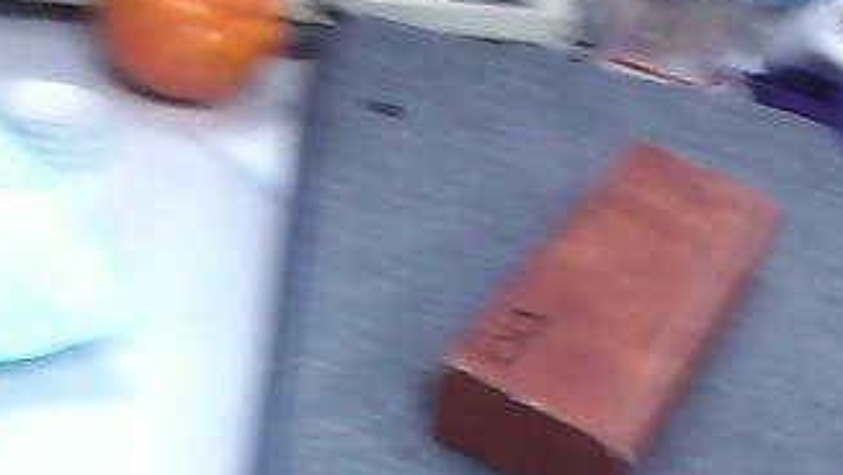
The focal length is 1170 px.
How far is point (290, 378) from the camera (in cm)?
36.1
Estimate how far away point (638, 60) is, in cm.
61.6
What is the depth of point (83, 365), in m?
0.374
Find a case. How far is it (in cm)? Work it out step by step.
Location: (612, 318)
Edges: (519, 266), (691, 375)
Size in the image = √((691 - 519)² + (375 - 266)²) = 204 px
Physical size ≈ 6.7 cm
Depth = focal length × physical size / size in the image = 1170 × 6.7 / 204 = 38.4 cm
